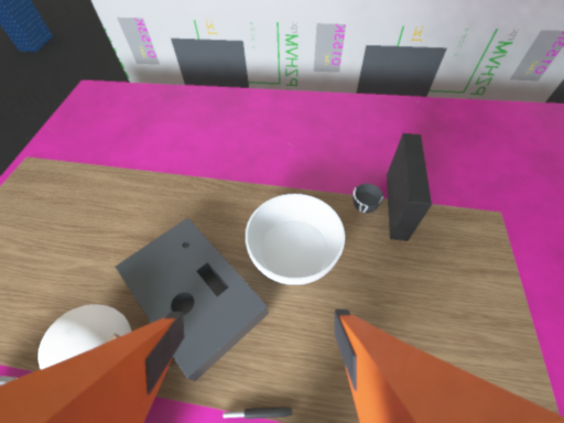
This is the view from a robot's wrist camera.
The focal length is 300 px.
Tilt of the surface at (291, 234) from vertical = 90°
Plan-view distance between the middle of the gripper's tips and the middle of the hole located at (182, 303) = 10.5 cm
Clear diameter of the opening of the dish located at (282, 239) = 9.8 cm
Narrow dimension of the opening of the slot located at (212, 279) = 1.4 cm
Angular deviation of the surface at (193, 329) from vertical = 90°
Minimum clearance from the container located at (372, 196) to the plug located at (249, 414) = 21.8 cm
